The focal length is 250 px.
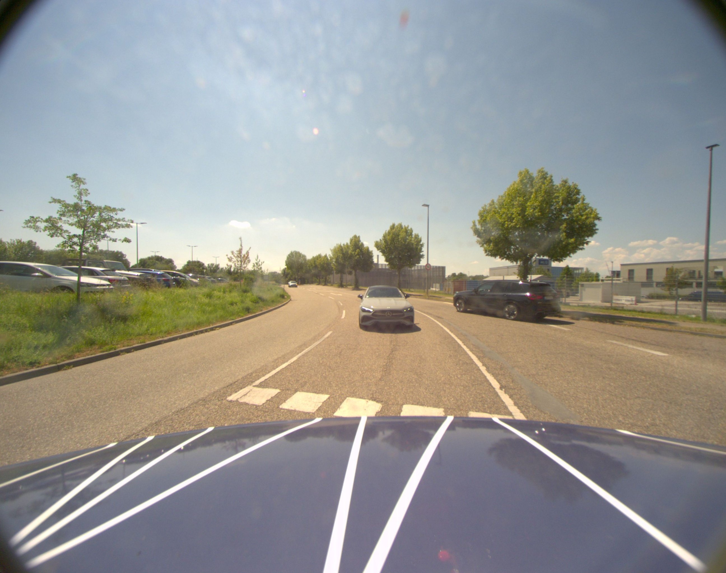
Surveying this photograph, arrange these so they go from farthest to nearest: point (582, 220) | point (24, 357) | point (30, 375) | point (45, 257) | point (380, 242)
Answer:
point (45, 257), point (380, 242), point (582, 220), point (24, 357), point (30, 375)

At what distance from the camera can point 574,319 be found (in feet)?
35.4

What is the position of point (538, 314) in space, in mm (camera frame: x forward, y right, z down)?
(9431, 6444, 909)

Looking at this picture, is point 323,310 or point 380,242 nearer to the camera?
point 323,310

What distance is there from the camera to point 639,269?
60.7 metres

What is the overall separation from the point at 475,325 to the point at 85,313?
497 inches

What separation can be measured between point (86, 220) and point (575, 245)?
17.8 m

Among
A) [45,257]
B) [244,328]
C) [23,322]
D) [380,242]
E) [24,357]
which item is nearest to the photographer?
[24,357]

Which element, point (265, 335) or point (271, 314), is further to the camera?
point (271, 314)

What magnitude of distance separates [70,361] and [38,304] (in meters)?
4.08

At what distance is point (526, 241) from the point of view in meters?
13.1

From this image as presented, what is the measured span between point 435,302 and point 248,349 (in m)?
15.1

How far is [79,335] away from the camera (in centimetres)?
604

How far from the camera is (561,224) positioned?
40.6 feet

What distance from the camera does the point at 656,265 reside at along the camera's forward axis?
190 feet

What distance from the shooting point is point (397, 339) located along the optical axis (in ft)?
25.2

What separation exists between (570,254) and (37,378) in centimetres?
1682

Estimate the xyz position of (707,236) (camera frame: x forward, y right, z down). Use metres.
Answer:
(10.91, 14.68, -2.27)

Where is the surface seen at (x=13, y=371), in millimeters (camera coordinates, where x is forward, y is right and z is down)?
(4363, -6003, 1398)

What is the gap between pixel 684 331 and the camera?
8594 millimetres

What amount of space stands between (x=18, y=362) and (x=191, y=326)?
12.1ft

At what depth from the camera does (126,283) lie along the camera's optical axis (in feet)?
38.9

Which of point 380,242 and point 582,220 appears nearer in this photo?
point 582,220
